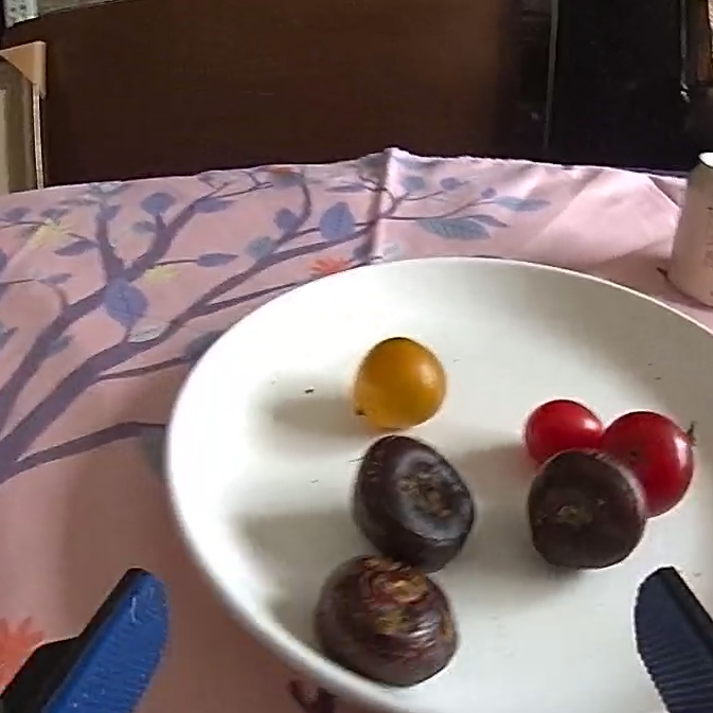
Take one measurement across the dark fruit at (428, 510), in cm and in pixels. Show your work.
Physical size: about 4.1 cm
Endpoints: (357, 475), (469, 531)
Size in the image = sqrt((469 - 357)^2 + (531 - 475)^2) = 125 px
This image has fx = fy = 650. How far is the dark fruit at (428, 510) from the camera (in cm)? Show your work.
Distance from the camera = focal length * physical size / size in the image = 650 * 4.1 / 125 = 21.3 cm
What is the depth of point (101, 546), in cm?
22.0
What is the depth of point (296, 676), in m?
0.188
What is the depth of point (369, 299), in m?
0.316
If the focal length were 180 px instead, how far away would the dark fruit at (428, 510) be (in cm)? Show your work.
Distance from the camera = focal length * physical size / size in the image = 180 * 4.1 / 125 = 5.9 cm
